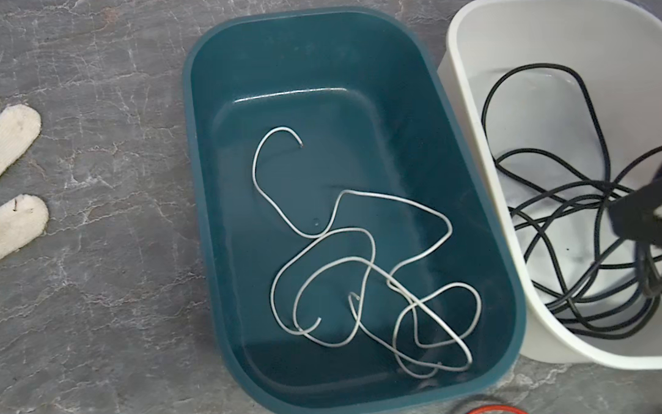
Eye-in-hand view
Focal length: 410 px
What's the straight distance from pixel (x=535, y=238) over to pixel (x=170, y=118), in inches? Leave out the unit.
10.9
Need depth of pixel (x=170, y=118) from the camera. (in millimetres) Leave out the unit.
318
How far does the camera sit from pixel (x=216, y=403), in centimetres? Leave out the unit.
23.8
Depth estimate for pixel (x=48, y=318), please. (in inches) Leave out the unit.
9.2
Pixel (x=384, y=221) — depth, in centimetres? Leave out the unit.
31.2
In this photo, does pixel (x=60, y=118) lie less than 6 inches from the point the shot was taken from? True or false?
false
